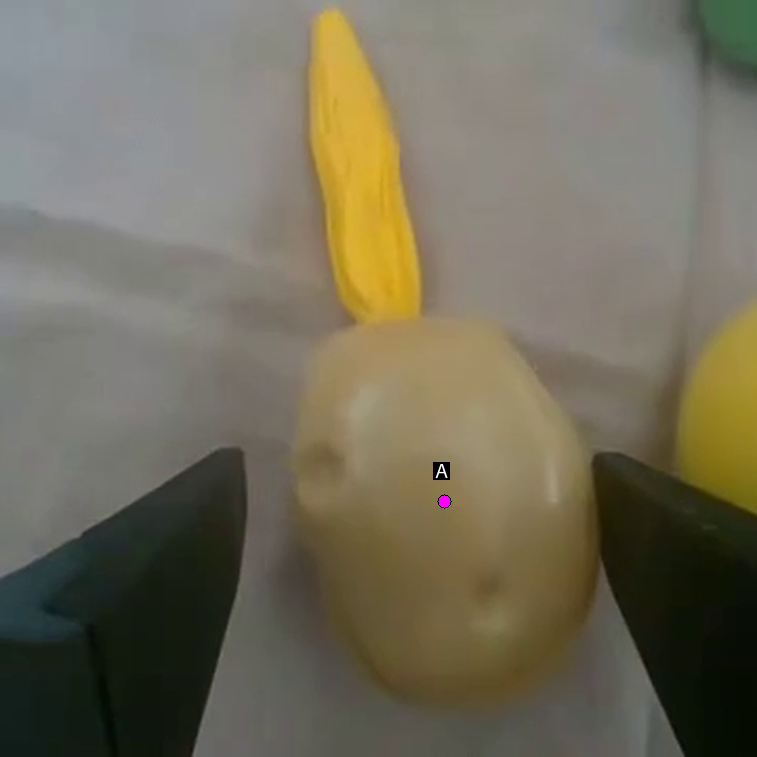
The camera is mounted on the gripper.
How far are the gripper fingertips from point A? 2.1 centimetres away.
